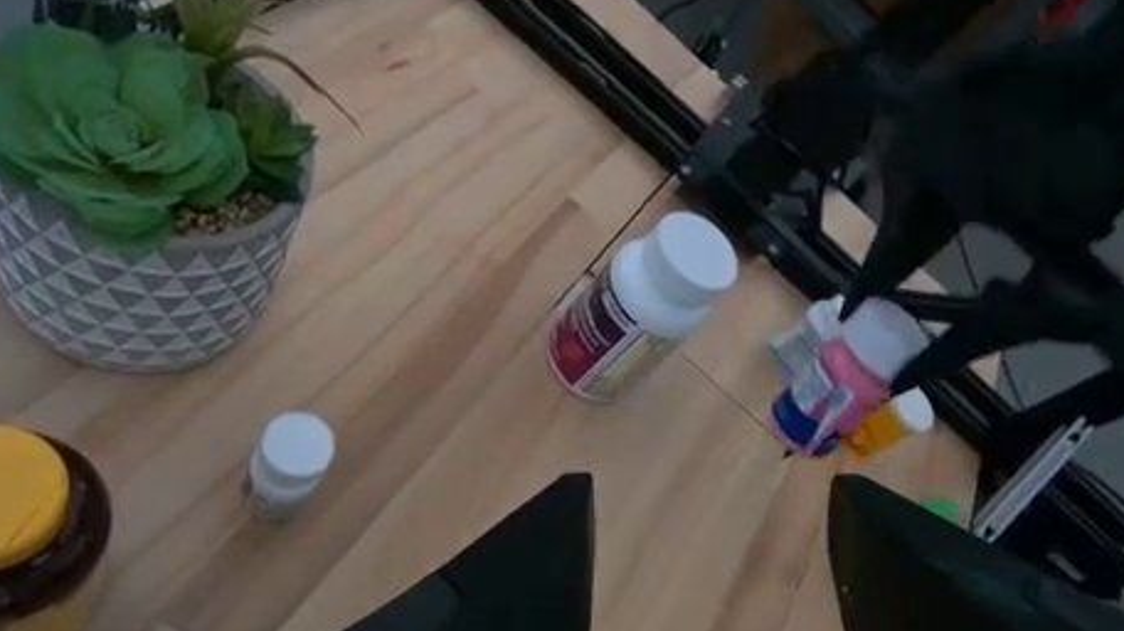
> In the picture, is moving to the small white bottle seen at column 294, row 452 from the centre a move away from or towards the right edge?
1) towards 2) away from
2
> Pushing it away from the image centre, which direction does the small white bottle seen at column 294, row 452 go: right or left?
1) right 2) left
2
